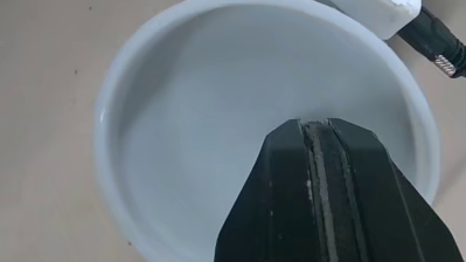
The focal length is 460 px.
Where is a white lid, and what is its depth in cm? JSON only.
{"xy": [207, 124], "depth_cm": 10.1}
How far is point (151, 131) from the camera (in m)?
0.10
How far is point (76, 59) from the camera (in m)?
0.23
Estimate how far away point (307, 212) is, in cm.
6.4
